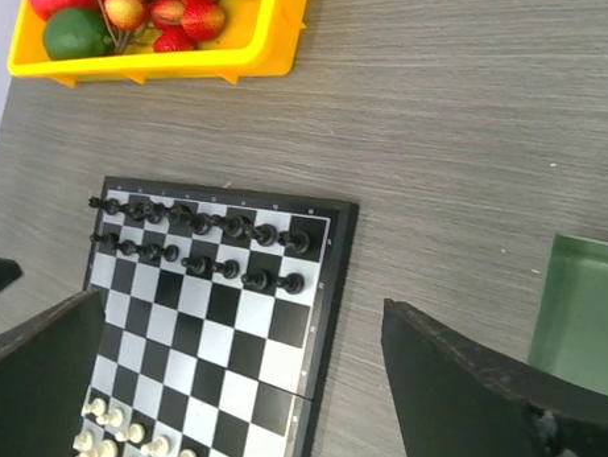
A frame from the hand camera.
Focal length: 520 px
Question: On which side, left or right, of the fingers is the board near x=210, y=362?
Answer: left

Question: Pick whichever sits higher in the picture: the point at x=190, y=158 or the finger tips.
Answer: the point at x=190, y=158

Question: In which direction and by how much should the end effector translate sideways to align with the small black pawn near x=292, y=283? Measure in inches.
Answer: right: 1.3

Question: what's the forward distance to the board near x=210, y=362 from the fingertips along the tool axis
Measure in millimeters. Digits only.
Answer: 112

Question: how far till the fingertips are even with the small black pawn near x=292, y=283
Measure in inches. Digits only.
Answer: 5.4

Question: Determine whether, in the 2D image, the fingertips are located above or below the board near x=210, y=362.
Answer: above

